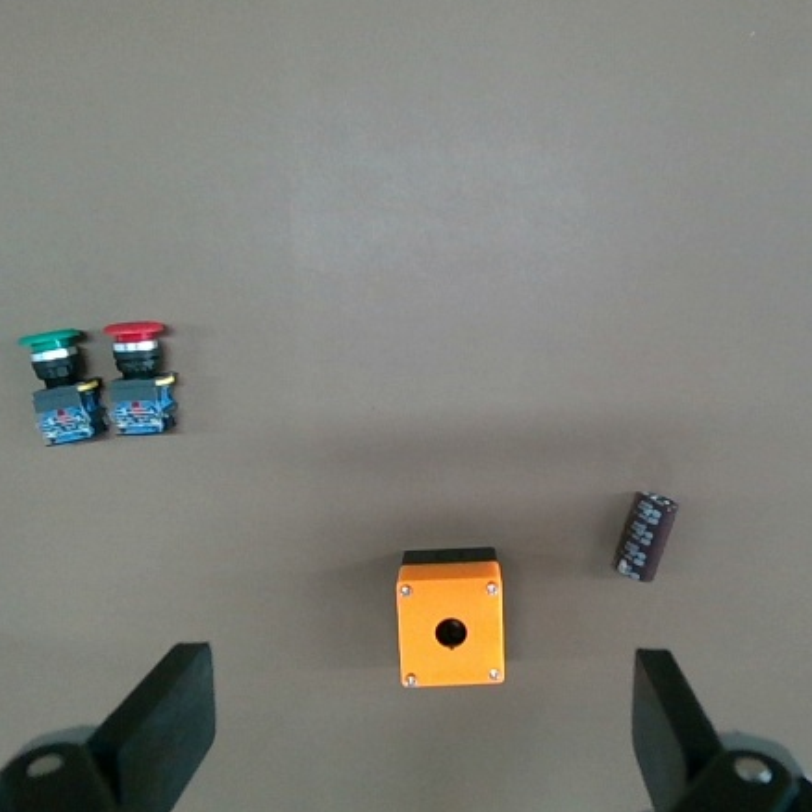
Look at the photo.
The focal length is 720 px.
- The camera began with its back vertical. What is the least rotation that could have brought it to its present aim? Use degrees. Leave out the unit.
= 80
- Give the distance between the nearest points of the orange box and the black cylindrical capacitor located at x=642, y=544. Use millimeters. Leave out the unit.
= 91
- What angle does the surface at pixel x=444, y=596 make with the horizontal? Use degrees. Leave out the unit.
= 3
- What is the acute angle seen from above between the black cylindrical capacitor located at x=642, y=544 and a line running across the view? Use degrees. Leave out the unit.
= 73
